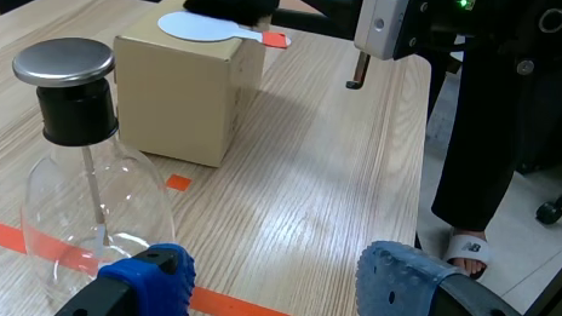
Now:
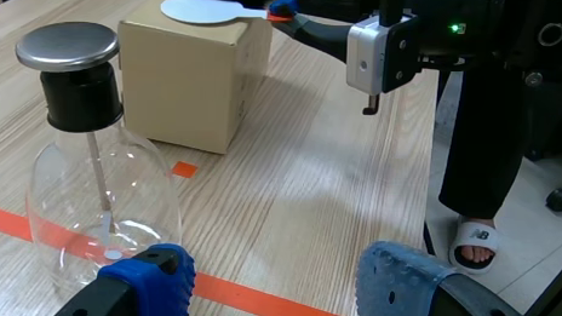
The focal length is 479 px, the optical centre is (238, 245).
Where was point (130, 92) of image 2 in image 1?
[124, 105]
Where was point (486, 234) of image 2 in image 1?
[477, 246]
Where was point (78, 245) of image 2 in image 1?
[71, 257]
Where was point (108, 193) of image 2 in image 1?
[102, 206]
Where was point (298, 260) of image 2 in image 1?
[291, 273]
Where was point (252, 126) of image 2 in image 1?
[246, 140]
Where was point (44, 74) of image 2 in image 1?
[40, 89]
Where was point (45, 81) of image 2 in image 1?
[41, 96]
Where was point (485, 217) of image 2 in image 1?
[476, 229]
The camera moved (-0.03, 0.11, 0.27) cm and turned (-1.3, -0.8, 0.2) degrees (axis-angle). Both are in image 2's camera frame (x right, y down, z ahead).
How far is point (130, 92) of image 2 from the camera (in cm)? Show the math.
Match in image 1: (124, 105)
Lens distortion: small
Corrected for the turn = (124, 105) rotated by (1.3, 0.8, -0.2) degrees = (130, 94)
Disparity in y = 94 - 92 = 2 px, too small to triangulate
Estimated depth ≈ 41.5 cm
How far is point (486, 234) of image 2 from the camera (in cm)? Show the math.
Match in image 1: (477, 246)
Lens distortion: small
Corrected for the turn = (477, 246) rotated by (1.3, 0.8, -0.2) degrees = (485, 234)
Disparity in x = 485 - 486 = -1 px, too small to triangulate
Estimated depth ≈ 133.6 cm
